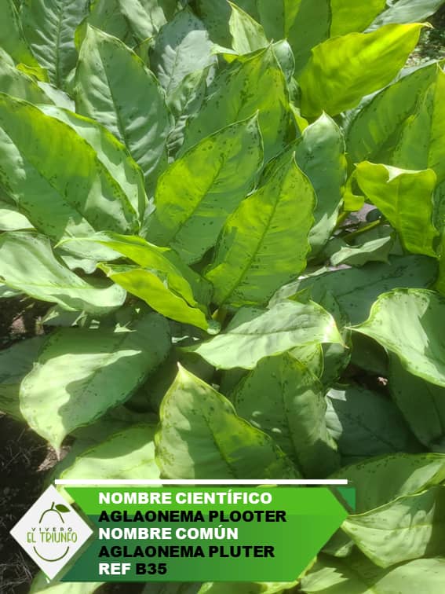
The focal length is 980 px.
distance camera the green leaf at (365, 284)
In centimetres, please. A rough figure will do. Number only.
118
